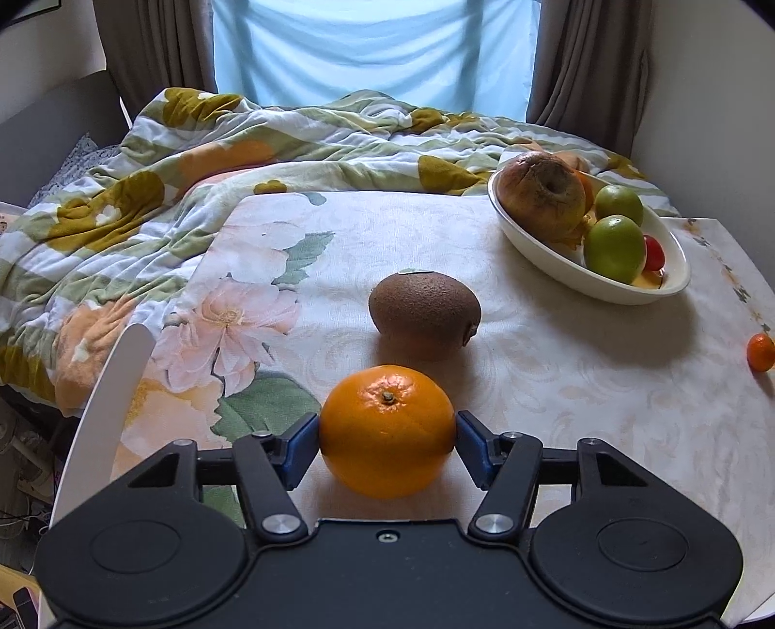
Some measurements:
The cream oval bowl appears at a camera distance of 215 mm.
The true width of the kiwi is 58 mm.
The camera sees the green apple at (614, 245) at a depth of 214 mm.
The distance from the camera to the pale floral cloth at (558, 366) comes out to 201 mm.
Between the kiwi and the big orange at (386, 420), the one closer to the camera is the big orange.
